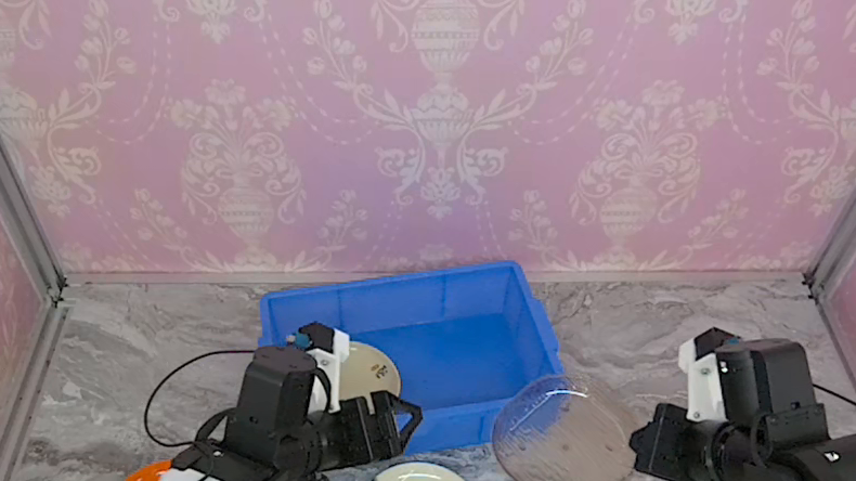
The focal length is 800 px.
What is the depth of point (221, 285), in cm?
123.1
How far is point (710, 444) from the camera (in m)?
0.690
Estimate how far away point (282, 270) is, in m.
1.268
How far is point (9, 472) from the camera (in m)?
1.051
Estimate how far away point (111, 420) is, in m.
1.078
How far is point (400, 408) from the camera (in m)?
0.820
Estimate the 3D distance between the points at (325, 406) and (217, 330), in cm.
43.2
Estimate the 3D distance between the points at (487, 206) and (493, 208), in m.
0.011
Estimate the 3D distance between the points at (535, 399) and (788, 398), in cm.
29.4
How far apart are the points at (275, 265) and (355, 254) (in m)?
0.130
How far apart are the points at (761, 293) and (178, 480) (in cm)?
96.1
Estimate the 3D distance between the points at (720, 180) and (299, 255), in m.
0.624
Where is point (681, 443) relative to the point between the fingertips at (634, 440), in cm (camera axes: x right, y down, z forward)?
1.0, -0.8, -10.7
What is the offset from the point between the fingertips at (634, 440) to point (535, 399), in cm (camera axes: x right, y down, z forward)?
-9.5, -4.0, 3.9
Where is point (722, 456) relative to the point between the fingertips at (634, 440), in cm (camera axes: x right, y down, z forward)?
2.6, -0.3, -15.8
